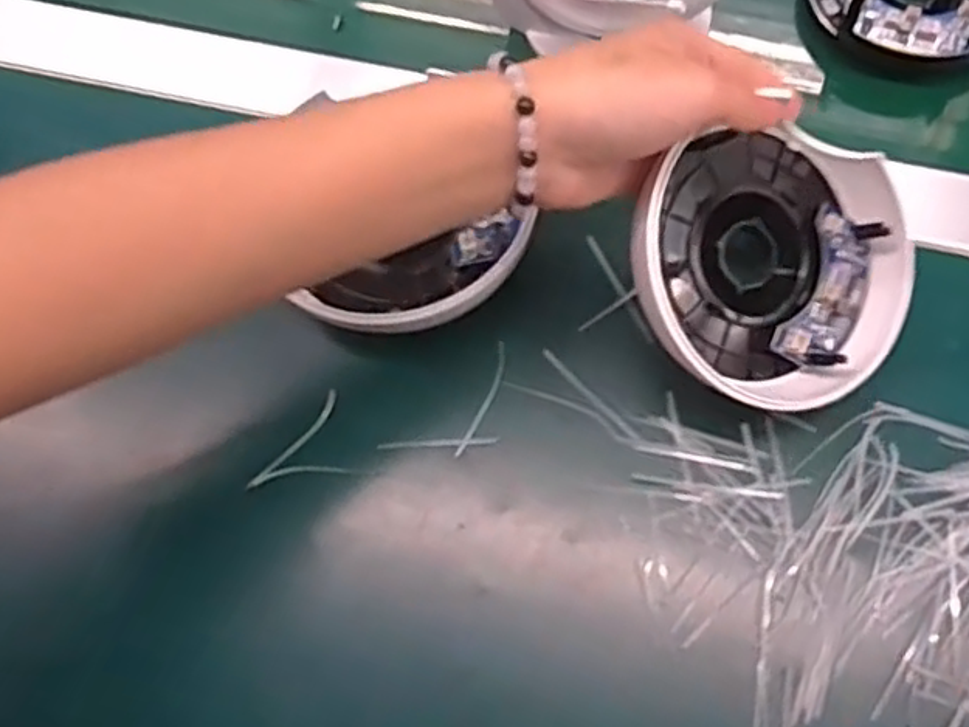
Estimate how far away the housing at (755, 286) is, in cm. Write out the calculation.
Opposite edges: (784, 126), (782, 413)
Physical size ≈ 11.4 cm
Apparent size = √((784 − 782)² + (413 − 126)²) = 287 px
Focal length ≈ 930 px
Depth = focal length × physical size ÷ apparent size = 930 × 11.4 ÷ 287 = 36.9 cm
